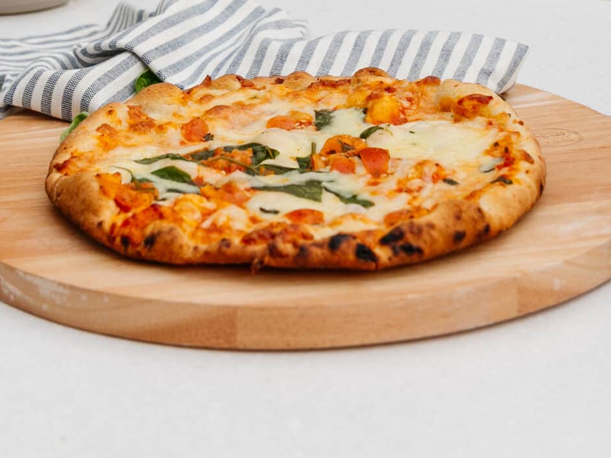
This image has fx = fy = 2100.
- the blue striped kitchen towel/the pizza closer to camera: pizza
- the pizza crust maximum length (millimetres): 253
- depth of the pizza crust (millimetres): 1037
- the pizza longest dimension (millimetres): 267
